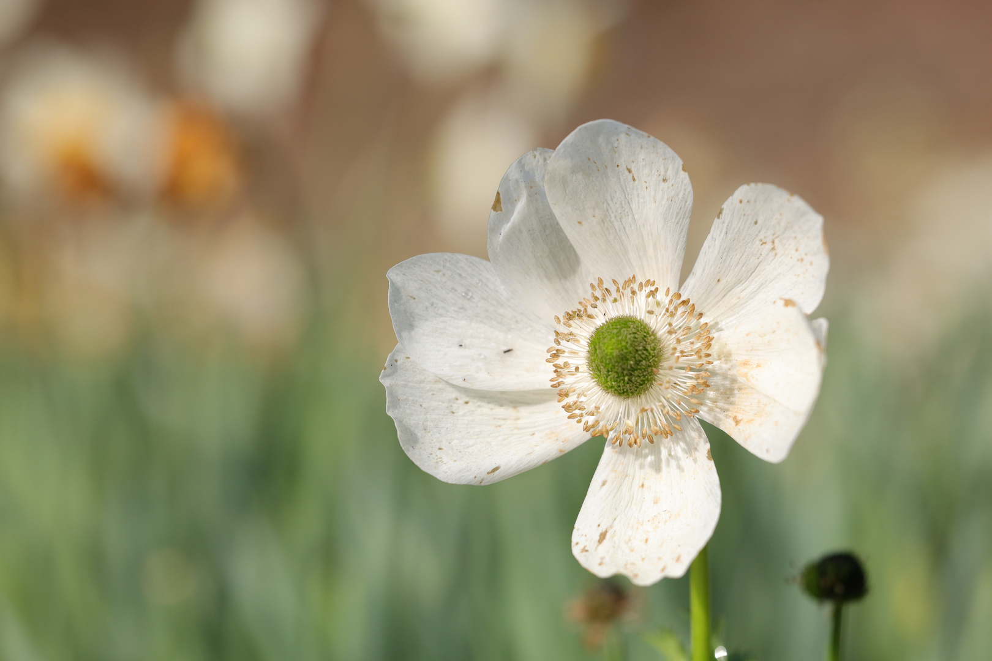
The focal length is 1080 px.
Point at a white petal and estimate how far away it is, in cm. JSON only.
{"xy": [472, 426], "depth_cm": 17.0}
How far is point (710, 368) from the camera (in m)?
0.169
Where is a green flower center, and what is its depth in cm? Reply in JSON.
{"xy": [624, 356], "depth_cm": 16.8}
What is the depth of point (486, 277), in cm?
17.1
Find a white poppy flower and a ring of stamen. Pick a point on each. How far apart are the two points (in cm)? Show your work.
White poppy flower: at (611, 342), depth ≈ 16.7 cm
Ring of stamen: at (647, 396), depth ≈ 17.1 cm
Difference across the image ≈ 1.1 cm
Depth difference = 17.1 − 16.7 = 0.4 cm
Distance = √(difference across the image² + depth difference²) = √(1.1² + 0.4²) = 1.2 cm
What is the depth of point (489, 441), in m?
0.167
